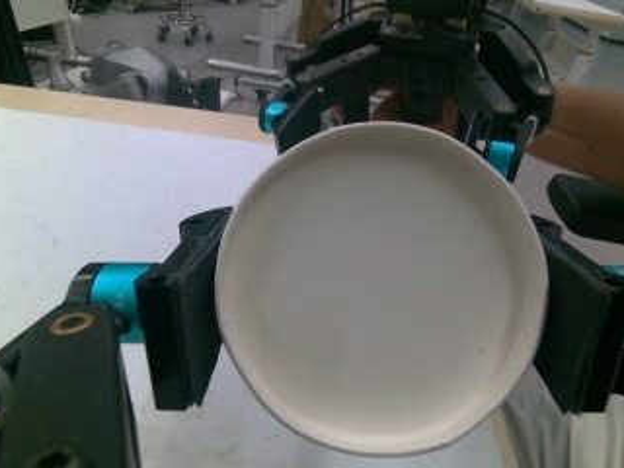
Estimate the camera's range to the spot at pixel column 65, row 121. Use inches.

18.8 in

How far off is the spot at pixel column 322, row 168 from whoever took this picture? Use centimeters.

8.7 cm

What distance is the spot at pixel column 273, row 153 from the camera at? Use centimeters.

47.3 cm

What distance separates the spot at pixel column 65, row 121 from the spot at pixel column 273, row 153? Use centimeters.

23.7 cm

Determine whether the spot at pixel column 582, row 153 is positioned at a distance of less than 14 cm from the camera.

No

